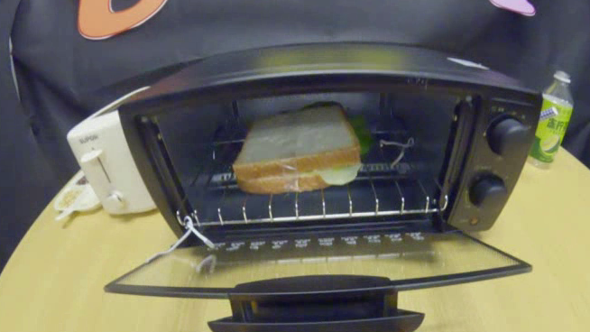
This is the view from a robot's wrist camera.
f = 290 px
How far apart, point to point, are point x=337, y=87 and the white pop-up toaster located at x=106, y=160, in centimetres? Just about 26.8 cm.
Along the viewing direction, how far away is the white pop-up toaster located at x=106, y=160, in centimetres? Looks like 28.2 cm.
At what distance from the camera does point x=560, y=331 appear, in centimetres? I'd say 12.8 cm.
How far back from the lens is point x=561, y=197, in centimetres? Approximately 29.8 cm.
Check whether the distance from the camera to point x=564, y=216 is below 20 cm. No.
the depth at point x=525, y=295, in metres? Somewhere near 0.176 m.
